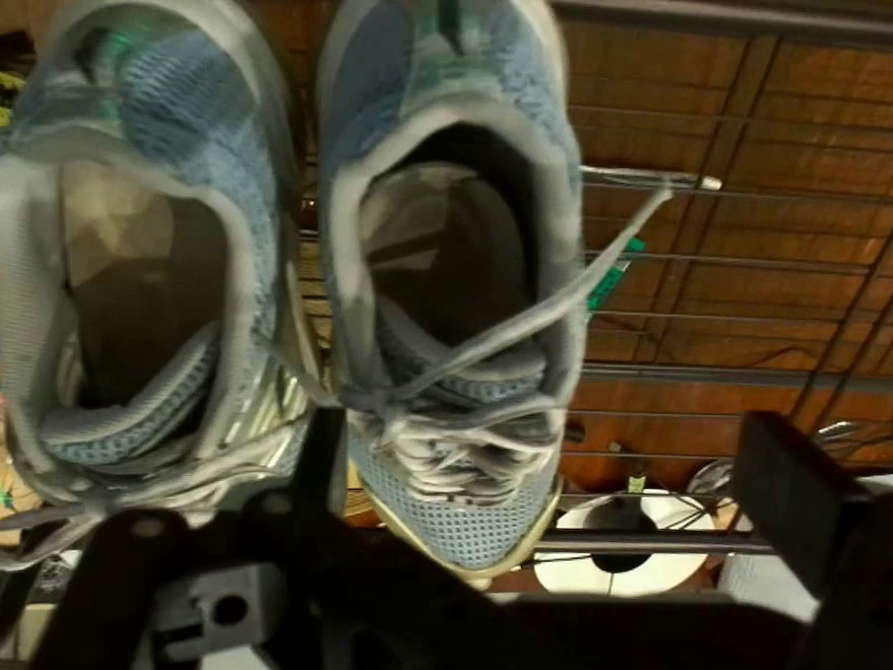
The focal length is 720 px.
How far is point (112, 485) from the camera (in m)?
0.211
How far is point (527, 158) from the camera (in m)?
0.188
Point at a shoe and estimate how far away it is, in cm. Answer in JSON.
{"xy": [459, 279], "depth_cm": 23.7}
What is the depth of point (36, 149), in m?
0.169
